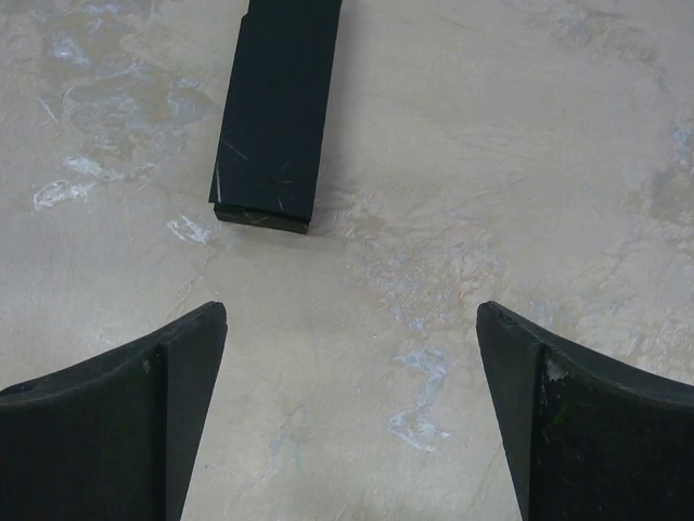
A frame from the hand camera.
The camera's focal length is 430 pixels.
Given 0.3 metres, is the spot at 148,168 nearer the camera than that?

Yes

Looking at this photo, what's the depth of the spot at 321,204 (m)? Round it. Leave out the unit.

0.26

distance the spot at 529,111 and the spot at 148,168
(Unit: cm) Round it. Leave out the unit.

25

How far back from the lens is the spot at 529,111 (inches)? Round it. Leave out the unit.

12

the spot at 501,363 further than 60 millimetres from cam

Yes

